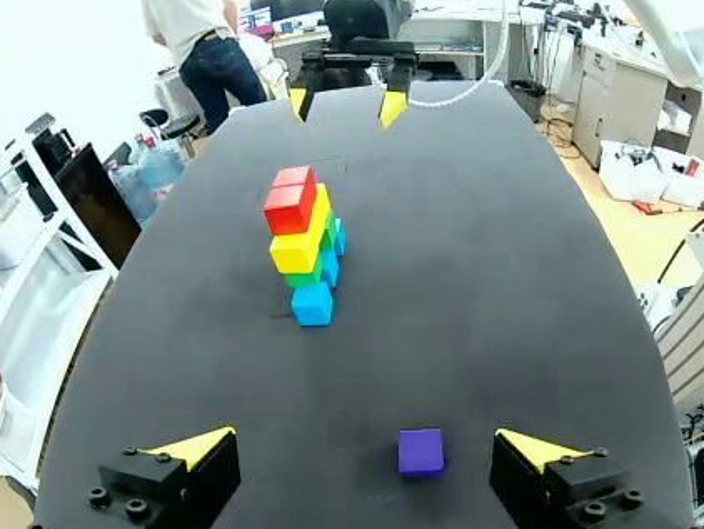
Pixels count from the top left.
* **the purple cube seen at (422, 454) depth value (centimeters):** 21.0
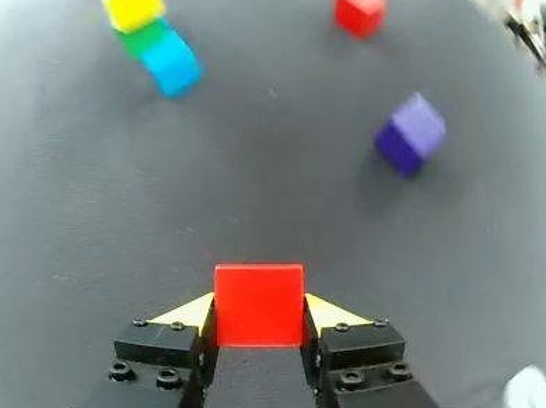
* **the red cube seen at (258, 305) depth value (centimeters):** 9.8
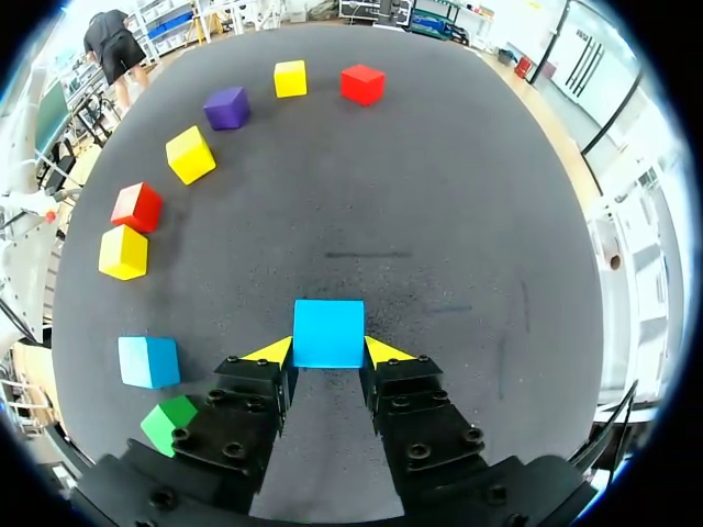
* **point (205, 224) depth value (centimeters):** 14.4
